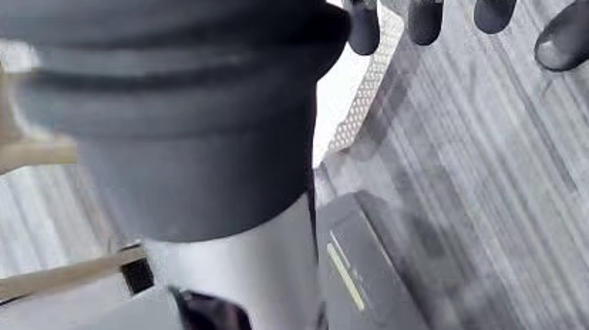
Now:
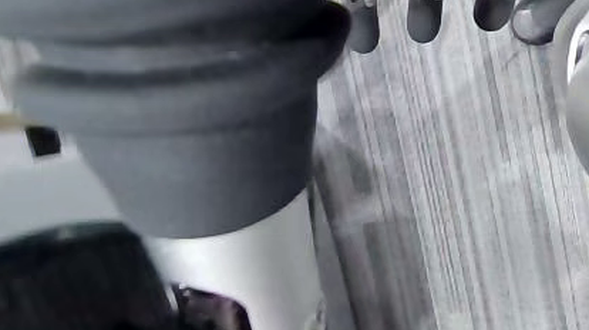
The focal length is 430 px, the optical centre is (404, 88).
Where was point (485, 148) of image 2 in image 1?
[549, 182]
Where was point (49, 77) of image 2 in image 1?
on the gripper
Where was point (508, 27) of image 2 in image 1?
[536, 58]
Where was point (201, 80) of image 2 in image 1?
on the gripper
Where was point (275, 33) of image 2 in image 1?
on the gripper
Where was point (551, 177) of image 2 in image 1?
out of view
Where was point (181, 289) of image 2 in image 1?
on the gripper
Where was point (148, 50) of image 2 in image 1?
on the gripper
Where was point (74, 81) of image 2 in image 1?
on the gripper
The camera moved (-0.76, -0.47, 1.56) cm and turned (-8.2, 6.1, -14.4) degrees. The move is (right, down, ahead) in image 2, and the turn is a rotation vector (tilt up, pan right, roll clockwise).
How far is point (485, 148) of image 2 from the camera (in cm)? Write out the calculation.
Same point in image 1: (549, 182)
Lens distortion: small
Without the rotation = (549, 182) rotated by (8.2, -6.1, 14.4) degrees = (478, 144)
Shift in x = 478 − 485 = -7 px, too small to triangulate
Estimated depth ≈ 62.2 cm
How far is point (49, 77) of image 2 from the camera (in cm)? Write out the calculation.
Same point in image 1: it moves with the camera, so can't triangulate
Estimated depth ≈ 4.6 cm
